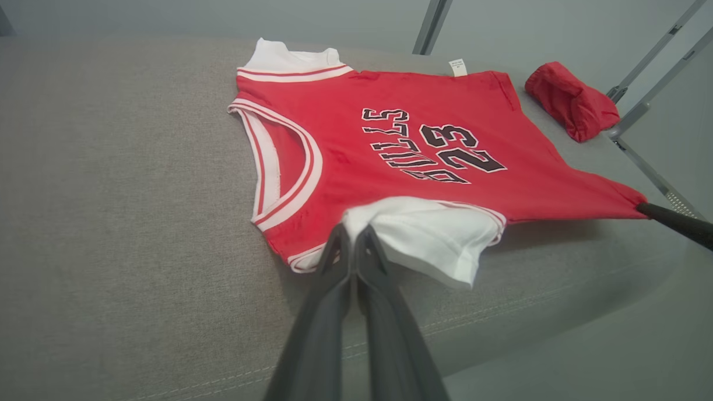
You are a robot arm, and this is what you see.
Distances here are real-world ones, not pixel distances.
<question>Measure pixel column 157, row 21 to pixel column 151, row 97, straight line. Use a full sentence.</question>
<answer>A straight line from pixel column 157, row 21 to pixel column 151, row 97 would be 0.477m long.</answer>
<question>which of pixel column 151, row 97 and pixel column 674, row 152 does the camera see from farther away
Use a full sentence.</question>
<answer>Ranking pixel column 151, row 97 and pixel column 674, row 152 by depth, the farther comes out as pixel column 674, row 152.</answer>
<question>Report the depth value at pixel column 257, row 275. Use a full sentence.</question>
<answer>The distance between the lens and pixel column 257, row 275 is 0.230m.</answer>
